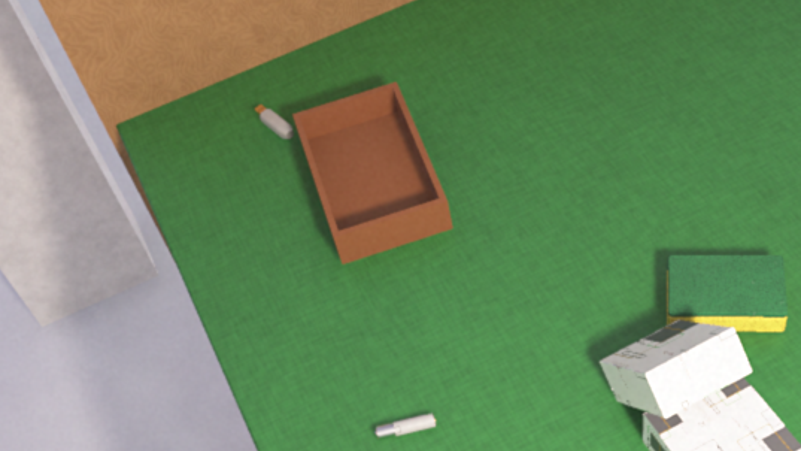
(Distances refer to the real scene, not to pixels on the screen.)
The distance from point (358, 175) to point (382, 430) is 270 millimeters.
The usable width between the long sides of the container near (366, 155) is 88 millimeters.
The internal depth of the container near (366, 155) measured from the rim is 30 millimeters.
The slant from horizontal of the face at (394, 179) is 0°.
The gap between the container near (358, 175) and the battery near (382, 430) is 169 millimeters.
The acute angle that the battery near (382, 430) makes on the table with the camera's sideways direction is 10°.
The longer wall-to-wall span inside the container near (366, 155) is 147 millimeters.
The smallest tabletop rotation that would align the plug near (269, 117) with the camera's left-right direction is 50°.
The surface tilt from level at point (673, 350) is 45°.
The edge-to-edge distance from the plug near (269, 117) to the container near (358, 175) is 10 millimeters.
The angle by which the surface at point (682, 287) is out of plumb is 90°.
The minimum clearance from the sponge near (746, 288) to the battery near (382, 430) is 193 millimeters.
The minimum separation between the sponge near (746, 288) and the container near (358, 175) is 186 millimeters.
